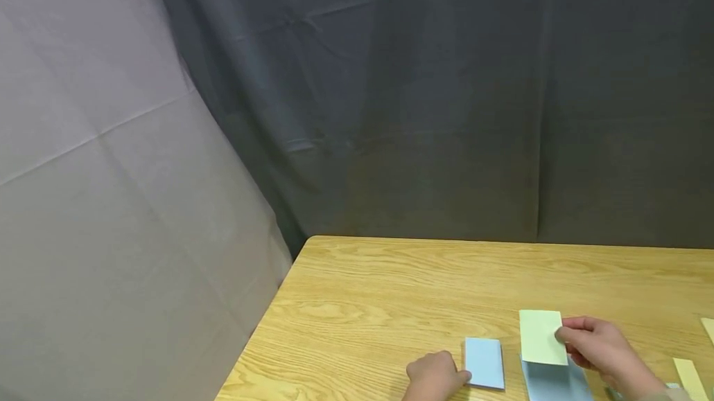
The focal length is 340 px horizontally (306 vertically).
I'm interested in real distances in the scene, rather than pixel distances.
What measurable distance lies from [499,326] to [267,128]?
607mm

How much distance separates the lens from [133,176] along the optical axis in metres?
0.440

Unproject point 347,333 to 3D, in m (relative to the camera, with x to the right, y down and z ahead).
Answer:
(-0.020, 0.282, 0.657)

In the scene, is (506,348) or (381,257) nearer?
(506,348)

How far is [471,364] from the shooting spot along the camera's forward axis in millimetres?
540

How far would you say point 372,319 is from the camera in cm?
66.6

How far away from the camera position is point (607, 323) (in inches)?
17.51

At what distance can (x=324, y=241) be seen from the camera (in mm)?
894

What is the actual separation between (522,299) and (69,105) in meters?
0.731

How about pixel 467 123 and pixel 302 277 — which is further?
pixel 302 277

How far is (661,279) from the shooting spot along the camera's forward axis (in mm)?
595

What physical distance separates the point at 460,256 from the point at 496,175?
21.2 cm

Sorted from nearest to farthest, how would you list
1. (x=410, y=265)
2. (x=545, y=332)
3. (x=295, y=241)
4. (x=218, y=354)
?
1. (x=545, y=332)
2. (x=218, y=354)
3. (x=410, y=265)
4. (x=295, y=241)

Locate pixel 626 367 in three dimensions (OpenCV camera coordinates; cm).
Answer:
(28.1, 19.4, 38.1)

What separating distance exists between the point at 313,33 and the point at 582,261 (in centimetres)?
65.9

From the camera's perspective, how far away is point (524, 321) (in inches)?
19.56

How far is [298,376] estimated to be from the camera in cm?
61.2

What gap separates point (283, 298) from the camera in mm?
777

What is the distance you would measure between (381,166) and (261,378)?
50.6 centimetres

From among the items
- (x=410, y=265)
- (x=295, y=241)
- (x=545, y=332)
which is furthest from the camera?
(x=295, y=241)

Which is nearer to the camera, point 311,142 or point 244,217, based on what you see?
point 244,217

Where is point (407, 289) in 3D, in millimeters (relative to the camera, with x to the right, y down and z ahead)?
(100, 198, 694)

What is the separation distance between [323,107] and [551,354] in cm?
56.1
